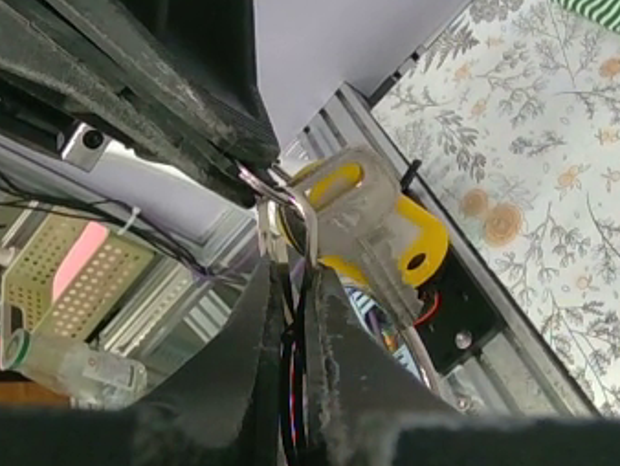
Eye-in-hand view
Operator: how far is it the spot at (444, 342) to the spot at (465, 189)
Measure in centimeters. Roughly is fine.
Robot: 15 cm.
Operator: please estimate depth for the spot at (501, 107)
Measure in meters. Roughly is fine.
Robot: 0.67 m.
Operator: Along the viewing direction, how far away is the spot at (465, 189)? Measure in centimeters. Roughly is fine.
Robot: 66 cm.
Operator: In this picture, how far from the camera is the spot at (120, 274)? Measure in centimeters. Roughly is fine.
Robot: 102 cm.
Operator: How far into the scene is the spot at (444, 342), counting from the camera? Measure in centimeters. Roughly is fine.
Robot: 60 cm.
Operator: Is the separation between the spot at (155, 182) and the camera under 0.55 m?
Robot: No.
